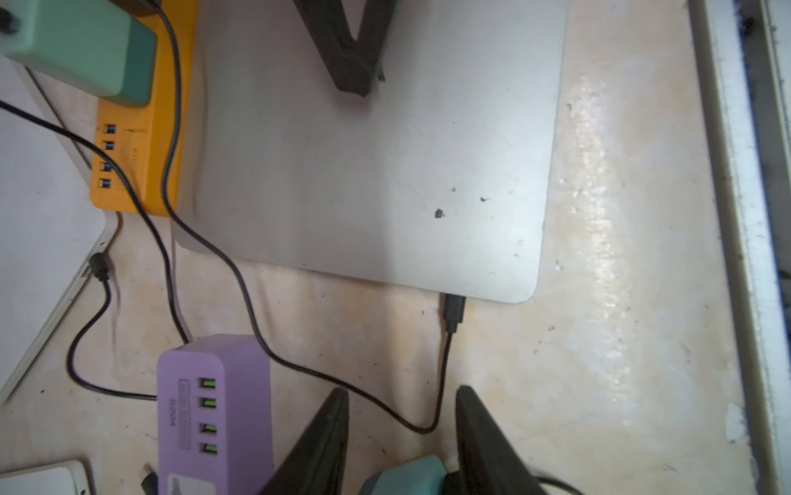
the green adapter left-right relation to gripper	Left
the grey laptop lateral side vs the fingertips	Left
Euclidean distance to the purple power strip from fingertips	111 mm
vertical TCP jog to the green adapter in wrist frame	Up: 108 mm
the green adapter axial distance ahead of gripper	94 mm
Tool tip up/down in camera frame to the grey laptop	Up
